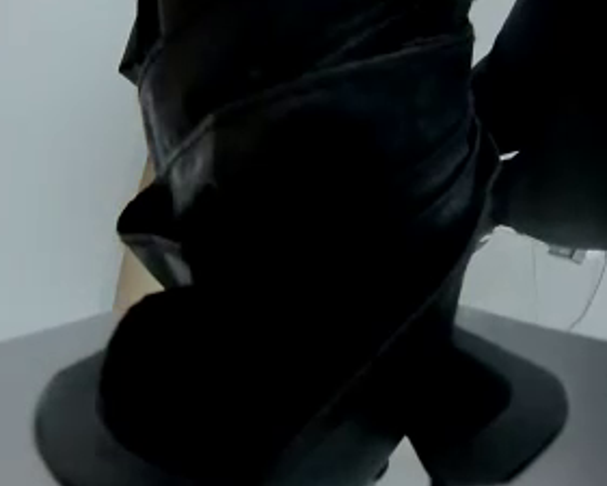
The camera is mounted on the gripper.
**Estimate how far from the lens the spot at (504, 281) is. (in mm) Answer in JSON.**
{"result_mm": 847}

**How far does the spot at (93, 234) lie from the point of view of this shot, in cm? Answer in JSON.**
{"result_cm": 18.0}

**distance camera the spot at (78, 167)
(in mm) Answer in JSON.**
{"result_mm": 184}

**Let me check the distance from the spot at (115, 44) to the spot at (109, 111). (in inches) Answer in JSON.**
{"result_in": 2.3}

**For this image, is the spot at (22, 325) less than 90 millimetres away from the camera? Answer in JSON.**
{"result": false}

